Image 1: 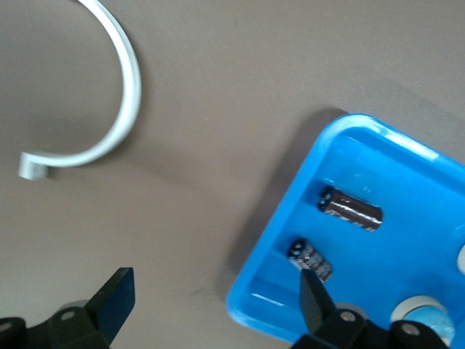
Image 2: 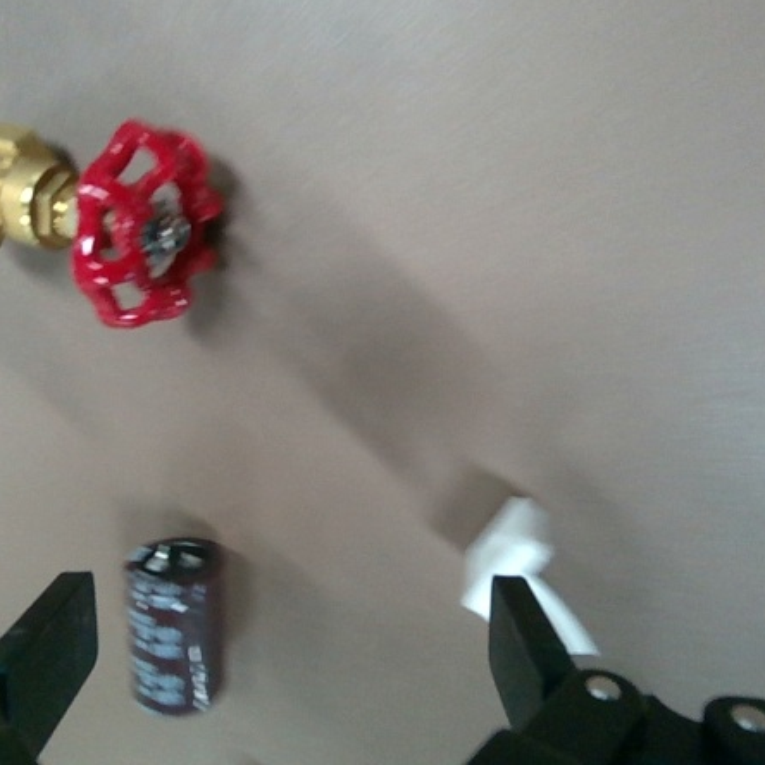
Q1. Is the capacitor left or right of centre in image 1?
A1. Right.

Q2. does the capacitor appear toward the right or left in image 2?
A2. Left.

